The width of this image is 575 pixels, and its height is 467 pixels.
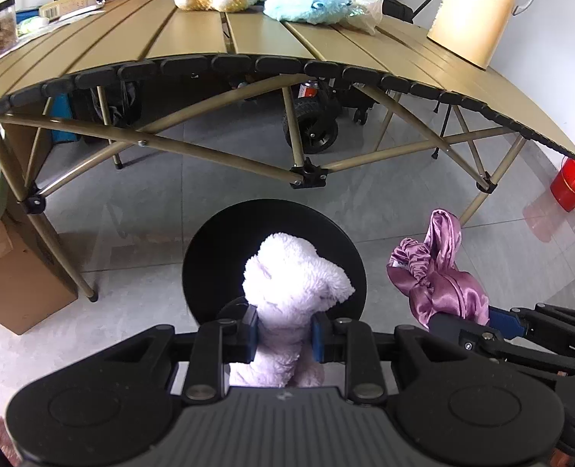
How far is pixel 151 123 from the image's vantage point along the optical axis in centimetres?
26.4

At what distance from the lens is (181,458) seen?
3.7 cm

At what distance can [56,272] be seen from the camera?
0.428 metres

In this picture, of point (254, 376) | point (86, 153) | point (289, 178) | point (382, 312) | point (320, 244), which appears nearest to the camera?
point (254, 376)

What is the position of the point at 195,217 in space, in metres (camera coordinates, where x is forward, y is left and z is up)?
(0.686, 0.229, 0.040)

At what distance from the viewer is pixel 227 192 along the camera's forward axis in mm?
753

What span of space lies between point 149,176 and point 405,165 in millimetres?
875

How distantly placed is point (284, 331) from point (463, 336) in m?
0.108

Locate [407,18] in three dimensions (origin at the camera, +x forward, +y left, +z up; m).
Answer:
(0.731, -0.424, 0.761)

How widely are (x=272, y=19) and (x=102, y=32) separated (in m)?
0.181

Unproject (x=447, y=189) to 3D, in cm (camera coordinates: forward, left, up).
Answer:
(95.4, -60.5, 16.7)

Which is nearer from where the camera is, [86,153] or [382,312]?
[382,312]

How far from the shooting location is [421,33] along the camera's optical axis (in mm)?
472

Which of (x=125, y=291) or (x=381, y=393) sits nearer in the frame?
(x=381, y=393)

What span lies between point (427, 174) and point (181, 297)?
0.934 meters

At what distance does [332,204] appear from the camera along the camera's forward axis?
79.1cm

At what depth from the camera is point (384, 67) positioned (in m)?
0.194

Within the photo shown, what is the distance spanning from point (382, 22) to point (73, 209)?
34.15 inches

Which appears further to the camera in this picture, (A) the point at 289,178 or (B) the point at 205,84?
(B) the point at 205,84

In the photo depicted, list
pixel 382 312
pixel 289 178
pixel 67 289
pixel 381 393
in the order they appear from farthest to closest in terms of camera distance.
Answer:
1. pixel 382 312
2. pixel 67 289
3. pixel 289 178
4. pixel 381 393

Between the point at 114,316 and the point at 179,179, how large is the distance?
414 millimetres

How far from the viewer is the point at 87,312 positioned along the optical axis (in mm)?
491

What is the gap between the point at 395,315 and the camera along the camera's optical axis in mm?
620
